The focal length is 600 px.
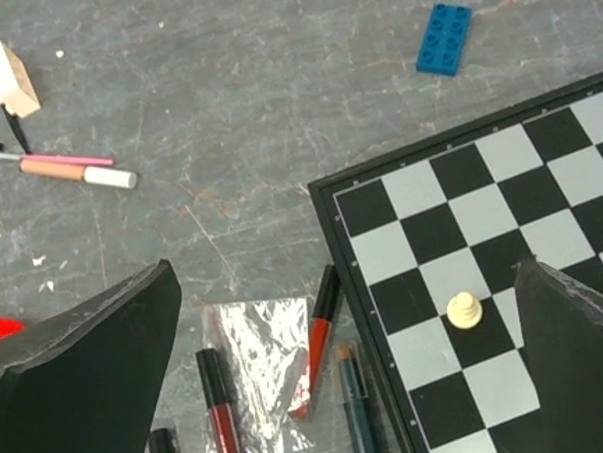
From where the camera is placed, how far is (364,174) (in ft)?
1.391

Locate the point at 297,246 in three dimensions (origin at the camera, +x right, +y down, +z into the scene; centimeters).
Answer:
(-0.2, 1.4, 43.6)

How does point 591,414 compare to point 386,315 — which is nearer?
point 591,414

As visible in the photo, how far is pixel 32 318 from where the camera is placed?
461 mm

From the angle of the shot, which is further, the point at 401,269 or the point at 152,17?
the point at 152,17

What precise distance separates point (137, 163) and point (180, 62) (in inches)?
4.00

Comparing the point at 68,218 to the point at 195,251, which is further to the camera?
the point at 68,218

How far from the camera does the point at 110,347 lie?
11.3cm

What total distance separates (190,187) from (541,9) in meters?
0.317

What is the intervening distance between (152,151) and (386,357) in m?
0.256

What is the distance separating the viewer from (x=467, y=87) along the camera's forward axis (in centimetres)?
45.6

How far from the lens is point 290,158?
466 mm

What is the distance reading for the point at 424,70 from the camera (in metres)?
0.466

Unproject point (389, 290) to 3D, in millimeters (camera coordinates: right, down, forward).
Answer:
(57, 41, 387)

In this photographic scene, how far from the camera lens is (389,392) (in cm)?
36.2

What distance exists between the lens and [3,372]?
0.085 meters

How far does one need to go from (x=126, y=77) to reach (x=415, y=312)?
331 mm

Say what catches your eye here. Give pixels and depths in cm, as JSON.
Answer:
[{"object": "dark pencil", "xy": [365, 442], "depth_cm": 36.0}, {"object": "plastic wrapper", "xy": [266, 364], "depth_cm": 39.0}, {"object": "pink-white pencil", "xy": [66, 166], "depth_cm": 49.9}]
